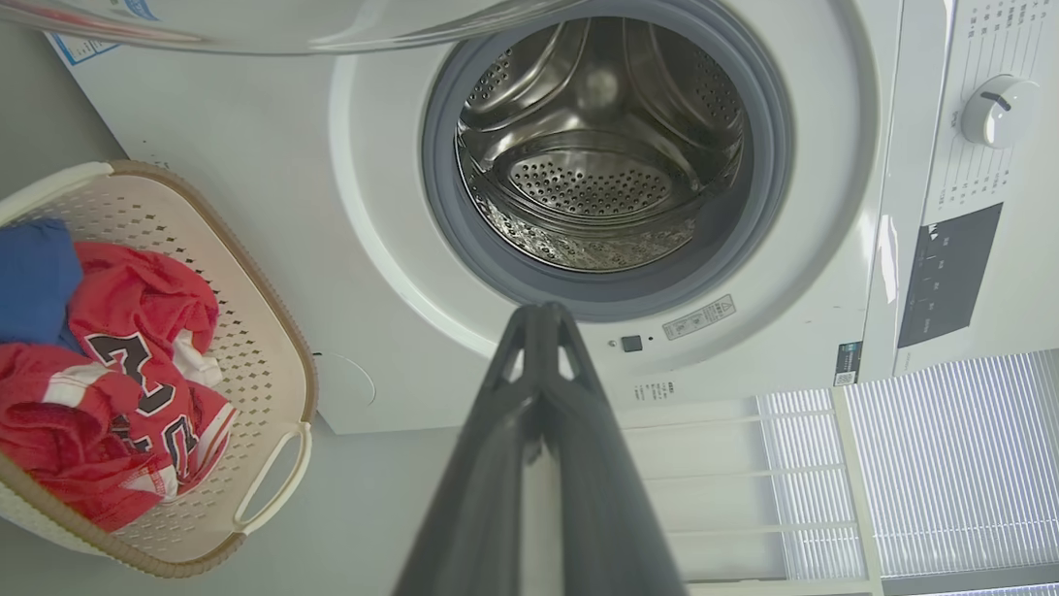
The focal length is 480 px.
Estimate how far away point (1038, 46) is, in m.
0.354
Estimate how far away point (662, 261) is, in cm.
53.9
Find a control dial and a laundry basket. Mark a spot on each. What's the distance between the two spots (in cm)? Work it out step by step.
Control dial: pixel (1002, 108), depth ≈ 36.4 cm
Laundry basket: pixel (122, 203), depth ≈ 39.5 cm
Gap in the image plane ≈ 73.5 cm
Depth gap = 39.5 - 36.4 = 3.1 cm
Total distance = sqrt(gap in the image plane^2 + depth gap^2) = sqrt(73.5^2 + 3.1^2) = 73.6 cm
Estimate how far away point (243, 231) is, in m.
0.504
